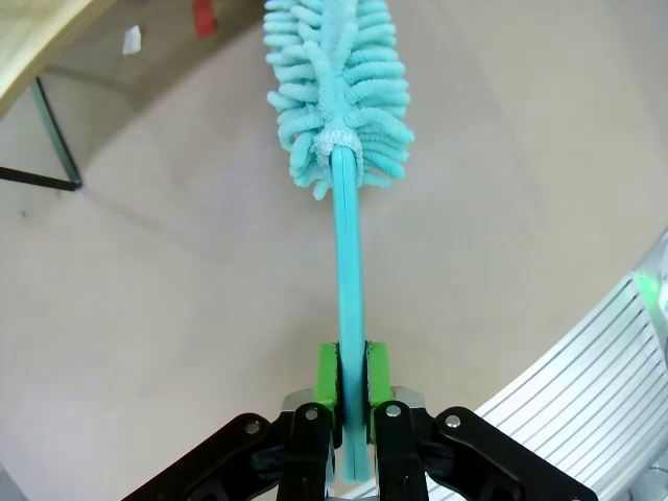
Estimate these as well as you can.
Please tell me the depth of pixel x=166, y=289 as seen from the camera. 0.312 meters.
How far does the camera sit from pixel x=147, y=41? 0.303 meters.
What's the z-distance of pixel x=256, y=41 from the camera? 0.305 meters.
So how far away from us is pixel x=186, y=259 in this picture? 0.311 meters.
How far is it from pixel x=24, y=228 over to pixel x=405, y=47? 0.431 meters.
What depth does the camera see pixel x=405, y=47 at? 0.307 meters.
